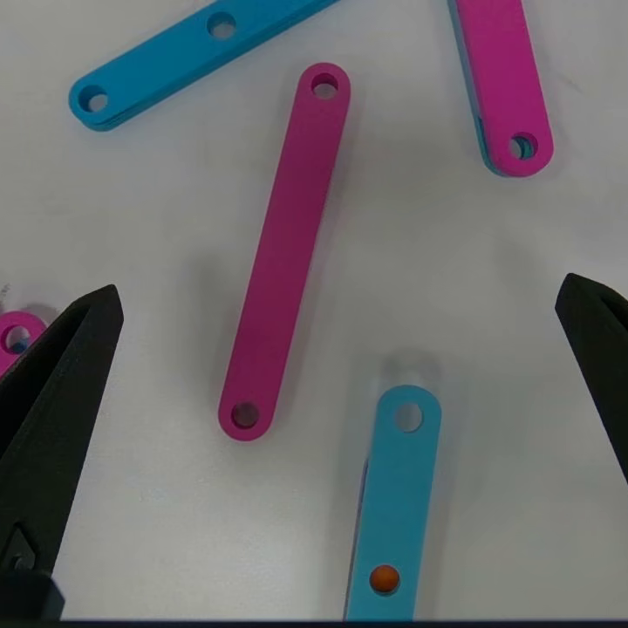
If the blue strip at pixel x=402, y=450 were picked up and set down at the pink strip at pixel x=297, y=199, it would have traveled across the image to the left.
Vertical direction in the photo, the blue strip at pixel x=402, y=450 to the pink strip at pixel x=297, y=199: up.
